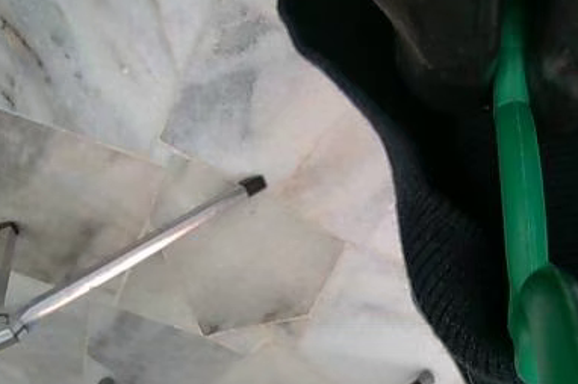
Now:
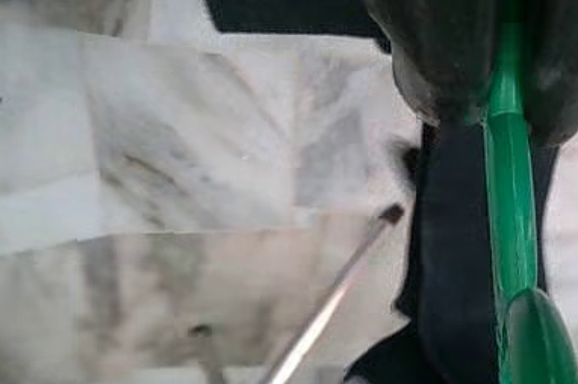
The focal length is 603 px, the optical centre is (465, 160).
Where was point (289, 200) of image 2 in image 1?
[156, 131]
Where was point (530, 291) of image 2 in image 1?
on the gripper
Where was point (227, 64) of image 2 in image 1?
out of view
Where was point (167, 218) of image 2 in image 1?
[20, 99]
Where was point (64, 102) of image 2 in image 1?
out of view
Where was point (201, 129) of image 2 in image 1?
[93, 25]
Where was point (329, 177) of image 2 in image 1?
[203, 124]
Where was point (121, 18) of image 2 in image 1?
out of view
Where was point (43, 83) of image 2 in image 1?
out of view
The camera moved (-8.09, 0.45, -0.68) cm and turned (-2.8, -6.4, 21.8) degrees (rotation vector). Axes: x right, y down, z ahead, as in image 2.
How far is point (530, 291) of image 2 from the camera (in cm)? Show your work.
Match in image 1: it moves with the camera, so can't triangulate
Depth ≈ 7.4 cm
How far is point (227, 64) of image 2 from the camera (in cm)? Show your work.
Match in image 1: out of view, so can't triangulate
Depth ≈ 87.4 cm
